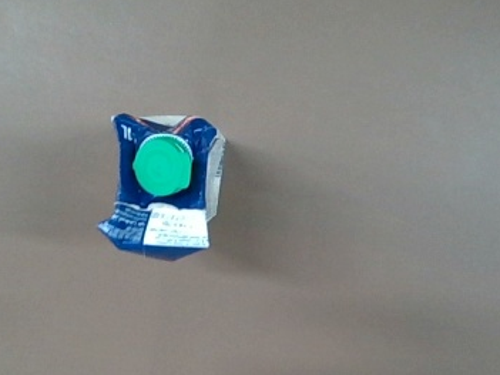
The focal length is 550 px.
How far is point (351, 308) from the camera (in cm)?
51.4
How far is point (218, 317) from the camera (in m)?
0.52
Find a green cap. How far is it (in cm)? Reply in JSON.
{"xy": [160, 167], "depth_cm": 29.8}
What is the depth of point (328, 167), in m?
0.49
